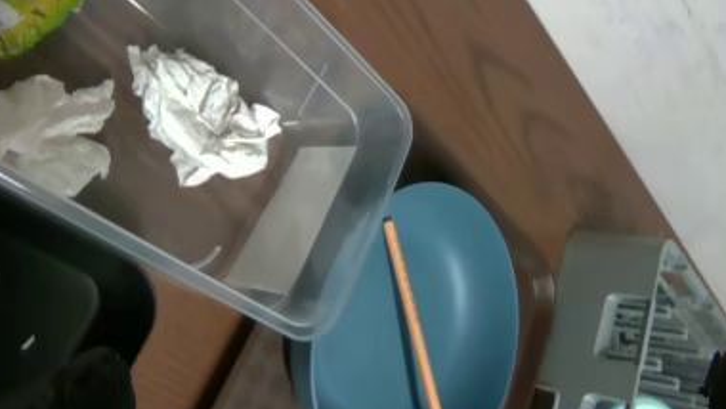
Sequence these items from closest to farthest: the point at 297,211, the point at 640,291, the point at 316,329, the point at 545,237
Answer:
1. the point at 316,329
2. the point at 297,211
3. the point at 640,291
4. the point at 545,237

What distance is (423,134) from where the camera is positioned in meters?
0.482

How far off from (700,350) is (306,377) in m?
0.511

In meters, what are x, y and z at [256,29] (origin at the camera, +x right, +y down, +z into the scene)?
(-0.052, -0.087, 0.309)

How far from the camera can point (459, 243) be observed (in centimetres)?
48.1

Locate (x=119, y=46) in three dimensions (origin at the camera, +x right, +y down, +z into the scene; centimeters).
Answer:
(-12.1, -8.0, 31.8)

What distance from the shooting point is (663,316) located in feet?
2.189

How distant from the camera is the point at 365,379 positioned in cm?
43.7

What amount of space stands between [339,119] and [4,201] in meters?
0.163

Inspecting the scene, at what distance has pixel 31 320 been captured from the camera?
301 millimetres

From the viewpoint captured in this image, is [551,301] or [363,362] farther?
[551,301]

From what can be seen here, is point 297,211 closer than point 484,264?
Yes

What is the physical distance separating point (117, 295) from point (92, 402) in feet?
0.789

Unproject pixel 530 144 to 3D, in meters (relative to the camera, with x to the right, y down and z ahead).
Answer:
(0.163, -0.059, 0.590)

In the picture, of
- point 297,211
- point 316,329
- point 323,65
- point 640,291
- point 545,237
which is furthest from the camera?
point 545,237

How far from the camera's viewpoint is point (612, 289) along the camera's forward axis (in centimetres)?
57.7

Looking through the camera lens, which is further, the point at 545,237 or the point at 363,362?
the point at 545,237

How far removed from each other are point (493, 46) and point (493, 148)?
93mm

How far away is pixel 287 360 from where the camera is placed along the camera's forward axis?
15.61 inches

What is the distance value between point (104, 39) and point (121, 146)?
2.10 inches

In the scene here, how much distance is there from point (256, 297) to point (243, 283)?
30 millimetres

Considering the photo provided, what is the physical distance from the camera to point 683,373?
66.2 cm

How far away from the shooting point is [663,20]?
541 millimetres
